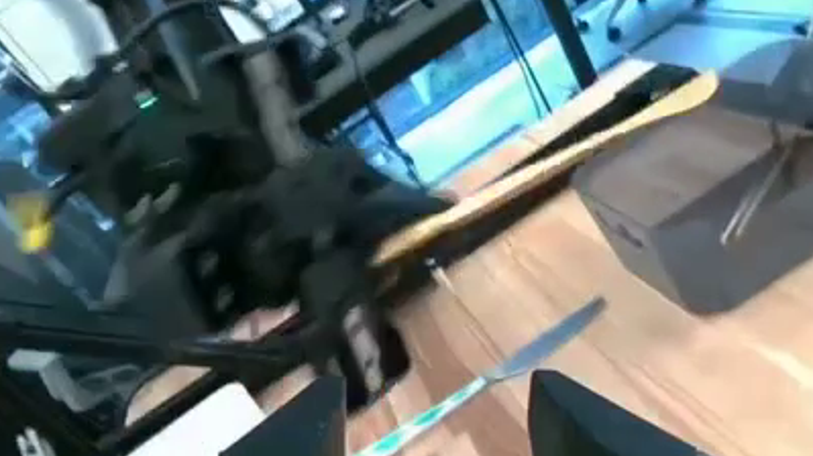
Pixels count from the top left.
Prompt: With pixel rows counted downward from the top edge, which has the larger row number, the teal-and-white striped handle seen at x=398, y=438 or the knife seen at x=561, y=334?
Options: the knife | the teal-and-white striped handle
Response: the teal-and-white striped handle

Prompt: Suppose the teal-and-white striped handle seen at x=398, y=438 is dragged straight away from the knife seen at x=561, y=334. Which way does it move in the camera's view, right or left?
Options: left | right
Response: left

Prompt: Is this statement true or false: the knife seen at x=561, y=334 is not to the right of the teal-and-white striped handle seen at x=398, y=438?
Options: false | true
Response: false

